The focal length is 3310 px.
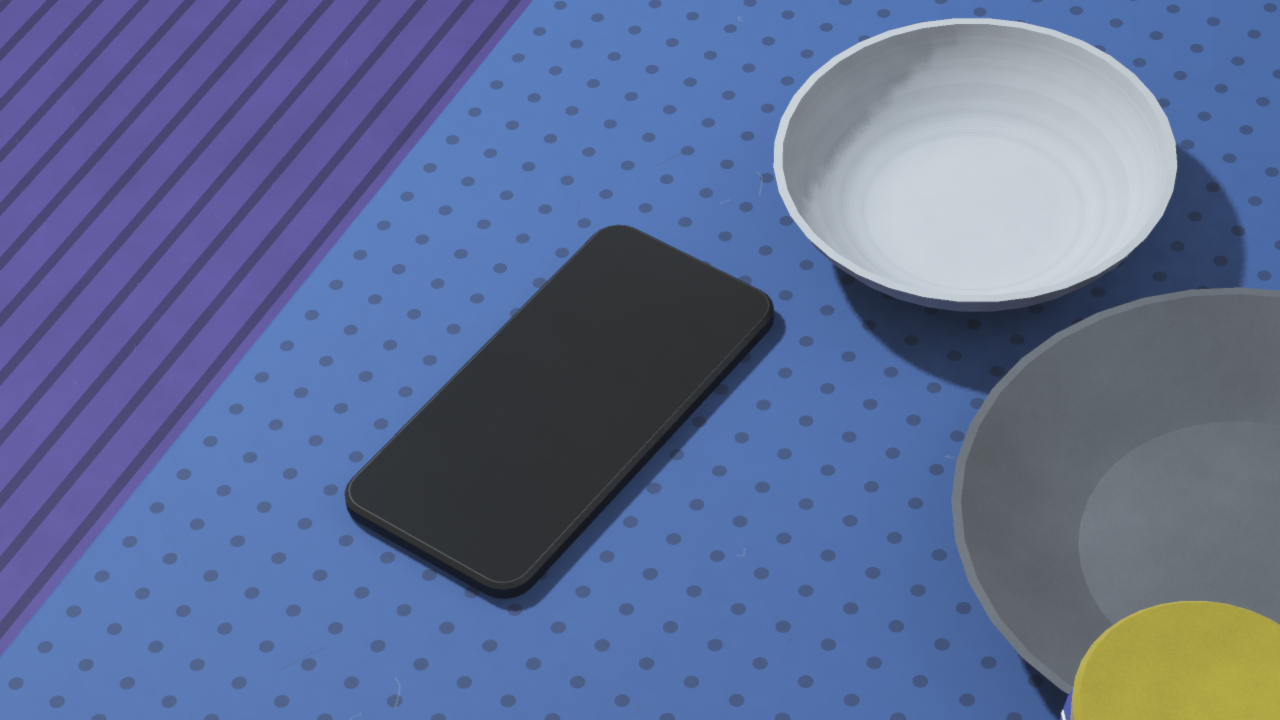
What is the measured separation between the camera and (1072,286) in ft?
3.60

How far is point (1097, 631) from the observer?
1.03m

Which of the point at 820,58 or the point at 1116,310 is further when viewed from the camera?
the point at 820,58

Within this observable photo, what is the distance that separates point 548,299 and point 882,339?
0.377 ft

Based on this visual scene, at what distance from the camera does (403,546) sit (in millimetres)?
1074

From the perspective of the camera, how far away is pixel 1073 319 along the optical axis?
1.13 m

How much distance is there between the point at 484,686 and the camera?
3.406 ft

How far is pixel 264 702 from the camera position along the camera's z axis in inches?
40.88

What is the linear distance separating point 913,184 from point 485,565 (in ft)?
0.73

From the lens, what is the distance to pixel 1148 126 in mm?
1150

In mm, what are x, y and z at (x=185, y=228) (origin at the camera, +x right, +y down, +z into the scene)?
(-280, -81, 2042)

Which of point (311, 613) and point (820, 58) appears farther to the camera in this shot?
point (820, 58)

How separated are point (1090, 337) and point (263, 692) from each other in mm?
294

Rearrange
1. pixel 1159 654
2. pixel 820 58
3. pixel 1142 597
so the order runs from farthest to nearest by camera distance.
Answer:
pixel 820 58 → pixel 1142 597 → pixel 1159 654

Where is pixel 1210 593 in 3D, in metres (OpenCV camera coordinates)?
(0.179, 0.073, 1.042)

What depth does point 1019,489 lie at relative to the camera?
106.2 cm

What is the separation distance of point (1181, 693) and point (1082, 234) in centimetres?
29.1
